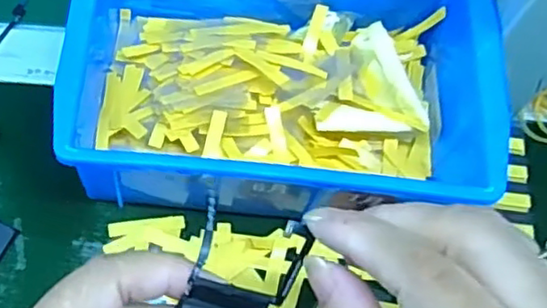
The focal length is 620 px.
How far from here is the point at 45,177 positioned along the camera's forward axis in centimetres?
32.1

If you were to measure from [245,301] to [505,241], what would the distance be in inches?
3.02

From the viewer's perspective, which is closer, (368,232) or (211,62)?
(368,232)

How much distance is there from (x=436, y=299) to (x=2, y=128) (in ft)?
0.821

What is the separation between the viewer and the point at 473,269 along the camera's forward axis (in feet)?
0.605

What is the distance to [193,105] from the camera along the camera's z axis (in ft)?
1.055

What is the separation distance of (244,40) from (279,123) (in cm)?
5.6

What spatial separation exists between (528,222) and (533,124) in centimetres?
6.9

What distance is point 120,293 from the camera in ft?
0.582

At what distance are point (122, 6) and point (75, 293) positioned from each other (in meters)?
0.233

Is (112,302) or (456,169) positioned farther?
(456,169)

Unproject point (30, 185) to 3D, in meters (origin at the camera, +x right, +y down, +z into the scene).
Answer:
(-0.131, 0.017, 0.318)

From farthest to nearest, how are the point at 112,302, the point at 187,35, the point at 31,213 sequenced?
the point at 187,35 → the point at 31,213 → the point at 112,302

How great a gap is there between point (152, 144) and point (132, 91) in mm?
35

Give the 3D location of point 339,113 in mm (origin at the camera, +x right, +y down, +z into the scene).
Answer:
(31, -20, 329)

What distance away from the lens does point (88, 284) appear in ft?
0.565

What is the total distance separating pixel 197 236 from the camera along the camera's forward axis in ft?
1.043

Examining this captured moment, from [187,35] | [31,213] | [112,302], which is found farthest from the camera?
[187,35]

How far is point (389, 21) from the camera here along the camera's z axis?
377mm

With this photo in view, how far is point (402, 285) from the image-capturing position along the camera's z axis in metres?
0.178

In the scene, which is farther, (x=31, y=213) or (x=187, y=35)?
(x=187, y=35)

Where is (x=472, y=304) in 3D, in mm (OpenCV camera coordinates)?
(50, 39, 171)

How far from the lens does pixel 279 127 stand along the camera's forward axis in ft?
1.069
